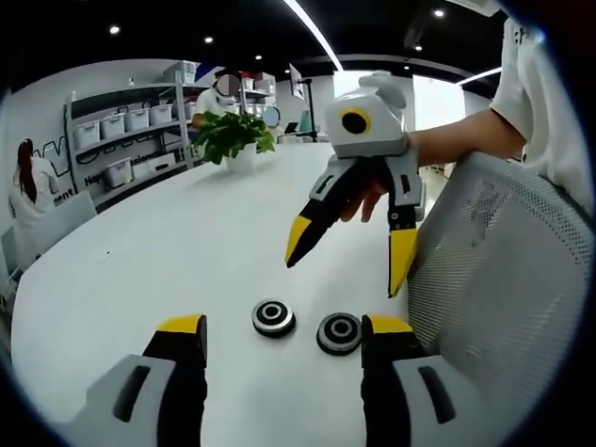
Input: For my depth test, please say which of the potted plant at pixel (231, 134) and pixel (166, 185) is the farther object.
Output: Pixel (166, 185).
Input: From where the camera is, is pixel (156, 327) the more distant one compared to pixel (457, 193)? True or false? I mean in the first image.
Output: False.
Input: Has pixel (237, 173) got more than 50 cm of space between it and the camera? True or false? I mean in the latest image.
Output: True.
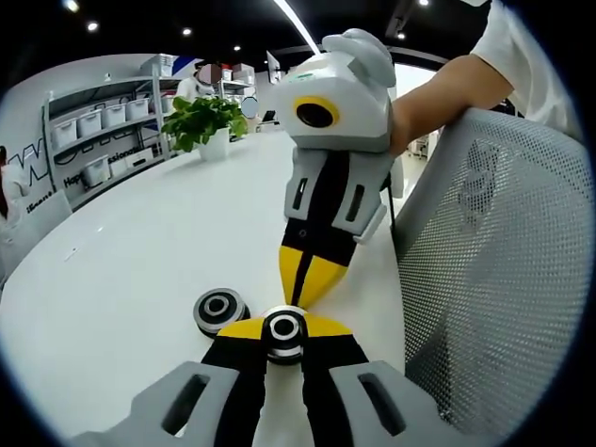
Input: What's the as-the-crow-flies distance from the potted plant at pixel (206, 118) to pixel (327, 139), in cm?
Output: 71.1 cm.
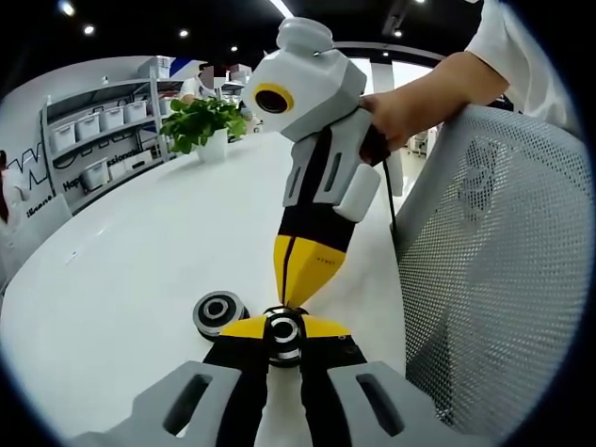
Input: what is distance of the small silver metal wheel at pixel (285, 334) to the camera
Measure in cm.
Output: 11.8 cm.
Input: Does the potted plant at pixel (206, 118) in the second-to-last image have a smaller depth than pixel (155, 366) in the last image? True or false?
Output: False.
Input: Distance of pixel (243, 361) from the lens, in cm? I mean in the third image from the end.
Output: 15.1 cm.
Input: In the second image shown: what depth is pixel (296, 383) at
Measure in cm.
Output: 9.8 cm.
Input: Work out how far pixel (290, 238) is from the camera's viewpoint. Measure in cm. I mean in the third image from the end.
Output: 19.1 cm.
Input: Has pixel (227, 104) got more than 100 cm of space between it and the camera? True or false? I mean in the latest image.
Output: False.
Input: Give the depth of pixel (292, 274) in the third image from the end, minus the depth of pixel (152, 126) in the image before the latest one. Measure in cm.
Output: -175.2 cm.
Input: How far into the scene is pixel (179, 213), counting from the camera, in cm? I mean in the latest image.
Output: 33.7 cm.
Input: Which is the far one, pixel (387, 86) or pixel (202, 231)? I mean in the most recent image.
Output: Pixel (387, 86).
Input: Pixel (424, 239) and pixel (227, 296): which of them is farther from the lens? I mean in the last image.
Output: Pixel (424, 239).
